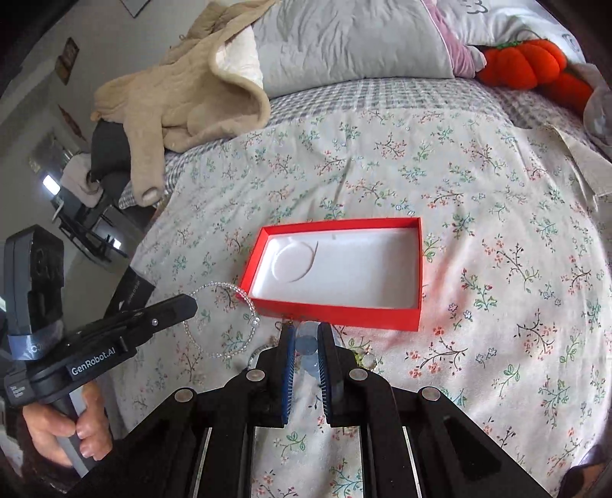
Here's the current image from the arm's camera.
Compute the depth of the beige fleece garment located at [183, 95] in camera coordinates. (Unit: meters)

around 0.667m

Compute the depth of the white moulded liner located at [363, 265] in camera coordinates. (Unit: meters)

around 0.220m

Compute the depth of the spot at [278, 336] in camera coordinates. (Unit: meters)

around 0.264m

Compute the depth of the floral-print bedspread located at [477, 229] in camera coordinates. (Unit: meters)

around 0.220m

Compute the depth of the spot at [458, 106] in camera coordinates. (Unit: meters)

around 0.303m

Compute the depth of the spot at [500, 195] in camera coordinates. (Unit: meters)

around 0.229m

